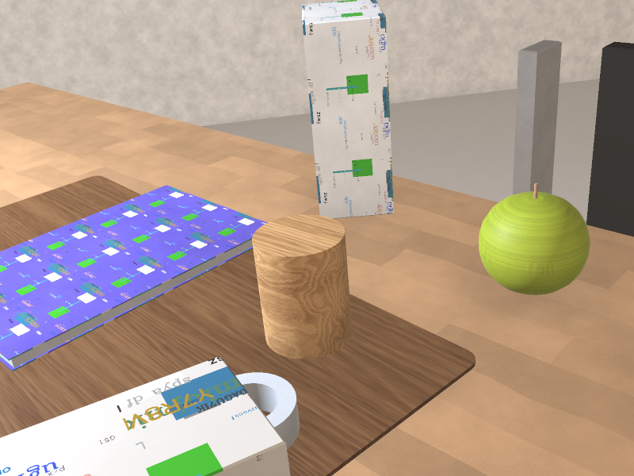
Which is farther from the spot the photo was taken from, the cylinder at column 303, row 285 or the surface at column 76, row 471? -> The cylinder at column 303, row 285 sits farther back.
Camera distance of the surface at column 299, row 232? -> Its depth is about 44.3 cm.
In this picture, how far from the camera is the box at column 349, row 106? -> Roughly 58.5 cm from the viewpoint.
Where along the depth axis is the book at column 110, row 267, counting from the camera? -> 55.7 cm or so.
Where along the depth axis is the surface at column 572, row 447, counting from the camera? -> The camera is 36.7 cm from the surface at column 572, row 447.
Of the surface at column 407, row 171 and the surface at column 217, row 344, which one is farther from the camera? -> It's the surface at column 407, row 171.
For this image, determine the depth of the surface at column 532, row 74. -> The depth is 173.1 cm.
Is the surface at column 37, row 266 more distant from the camera than 100 cm? -> No
